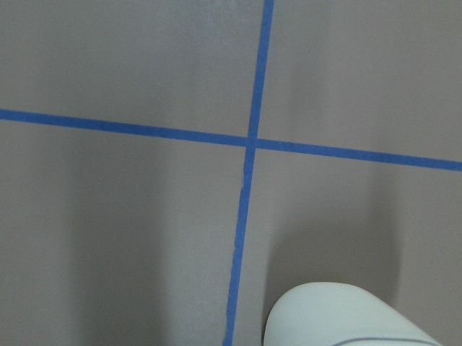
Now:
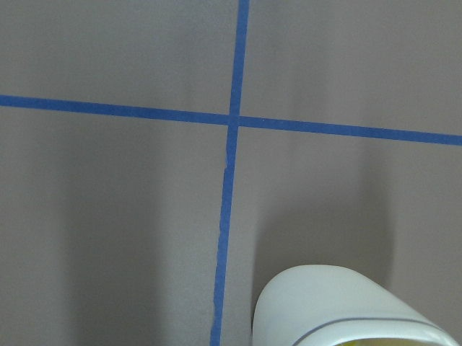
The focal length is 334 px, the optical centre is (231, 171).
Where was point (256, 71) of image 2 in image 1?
[274, 97]
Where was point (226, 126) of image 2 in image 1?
[244, 148]
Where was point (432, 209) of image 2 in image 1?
[438, 232]
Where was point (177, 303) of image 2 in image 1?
[191, 315]
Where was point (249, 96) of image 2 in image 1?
[267, 120]
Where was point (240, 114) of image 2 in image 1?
[258, 137]
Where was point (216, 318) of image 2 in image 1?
[228, 330]
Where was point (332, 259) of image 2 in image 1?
[341, 277]
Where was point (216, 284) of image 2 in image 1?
[229, 298]
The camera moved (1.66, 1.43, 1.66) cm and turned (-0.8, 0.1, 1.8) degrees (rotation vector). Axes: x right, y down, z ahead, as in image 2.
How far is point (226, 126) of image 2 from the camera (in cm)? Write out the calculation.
Same point in image 1: (244, 148)
Lens distortion: small
With the camera's turn undone = (244, 148) rotated by (0.8, -0.1, -1.8) degrees = (243, 143)
Parallax in x = 243 − 226 = 17 px
Pixels from centre = 243 − 231 = 12 px
Depth = (focal length × move right − pixels from centre × move ahead) / parallax = (334 × 1.66 − 12 × 1.66) / 17 = (554.44 − 19.92) / 17 = 534.52 / 17 = 31.4 cm
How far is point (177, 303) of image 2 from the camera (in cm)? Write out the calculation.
Same point in image 1: (191, 315)
Lens distortion: small
With the camera's turn undone = (191, 315) rotated by (0.8, -0.1, -1.8) degrees = (195, 311)
Parallax in x = 195 − 177 = 18 px
Pixels from centre = 195 − 231 = -36 px
Depth = (focal length × move right − pixels from centre × move ahead) / parallax = (334 × 1.66 − (-36) × 1.66) / 18 = (554.44 − (-59.76)) / 18 = 614.2 / 18 = 34.1 cm
